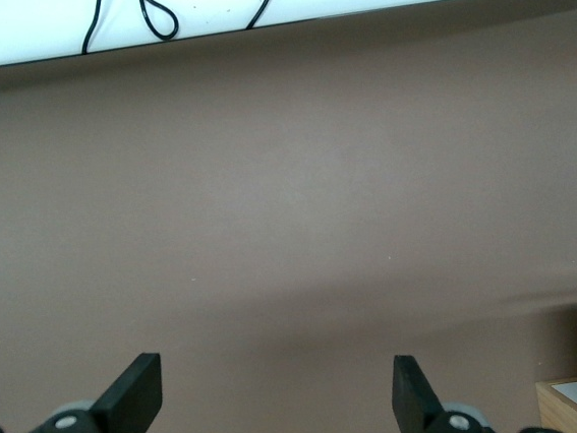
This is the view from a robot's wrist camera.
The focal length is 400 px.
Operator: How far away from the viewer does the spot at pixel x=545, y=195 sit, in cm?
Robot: 53.1
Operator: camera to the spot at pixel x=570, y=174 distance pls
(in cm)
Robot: 52.8
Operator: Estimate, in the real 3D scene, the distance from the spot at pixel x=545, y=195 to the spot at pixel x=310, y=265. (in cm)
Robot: 34.1
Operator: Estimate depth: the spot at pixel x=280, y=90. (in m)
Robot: 0.551
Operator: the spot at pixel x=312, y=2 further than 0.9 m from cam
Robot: No.
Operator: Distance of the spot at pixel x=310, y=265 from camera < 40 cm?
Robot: No.
